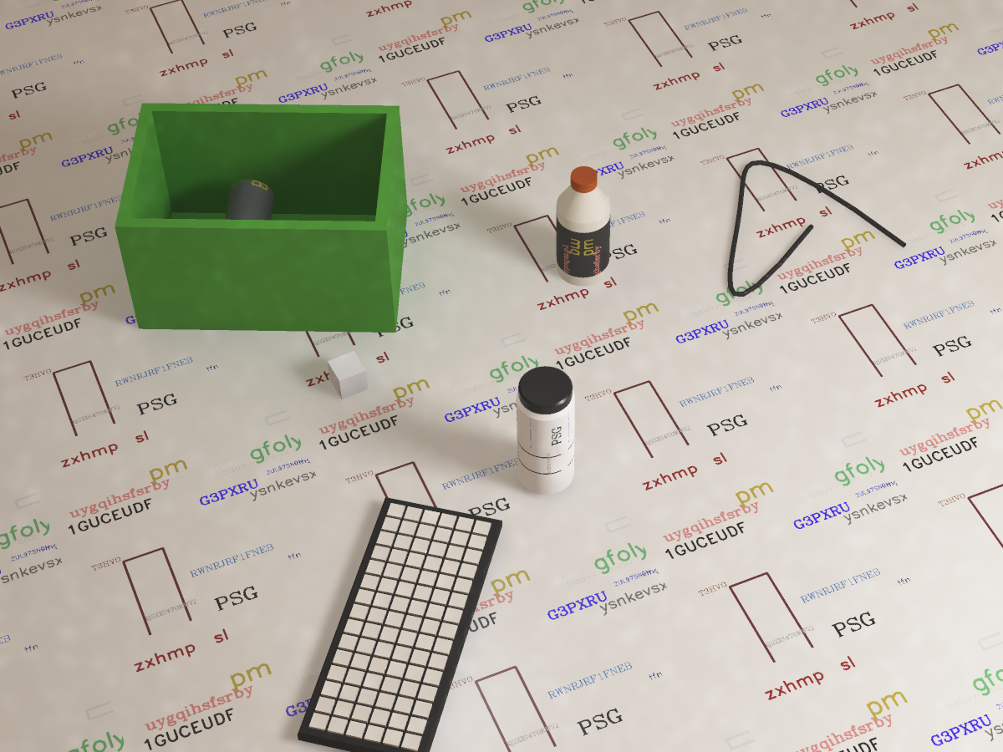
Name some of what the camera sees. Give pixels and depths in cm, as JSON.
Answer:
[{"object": "bottle", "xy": [582, 230], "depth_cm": 237.4}]

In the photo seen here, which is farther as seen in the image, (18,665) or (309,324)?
(309,324)

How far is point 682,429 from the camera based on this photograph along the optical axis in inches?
90.77

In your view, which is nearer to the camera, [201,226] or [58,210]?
[201,226]

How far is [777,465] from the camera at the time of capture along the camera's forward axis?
2.270 meters

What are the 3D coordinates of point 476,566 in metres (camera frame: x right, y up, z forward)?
(-0.027, -0.199, 2.172)

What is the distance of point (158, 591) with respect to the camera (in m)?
2.181

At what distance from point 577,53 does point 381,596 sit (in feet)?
2.907

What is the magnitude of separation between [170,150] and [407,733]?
2.621 ft

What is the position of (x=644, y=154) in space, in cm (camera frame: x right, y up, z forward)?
(17.8, 27.6, 258.8)

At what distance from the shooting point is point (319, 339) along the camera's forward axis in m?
2.402

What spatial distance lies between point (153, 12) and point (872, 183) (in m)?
0.982

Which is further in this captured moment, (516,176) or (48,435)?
(516,176)

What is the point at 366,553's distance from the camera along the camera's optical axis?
2189 mm

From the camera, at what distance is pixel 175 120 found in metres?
2.418

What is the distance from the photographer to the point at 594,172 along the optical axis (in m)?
2.353

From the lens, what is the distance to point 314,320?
2.395m

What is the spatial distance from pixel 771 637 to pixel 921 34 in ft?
3.175
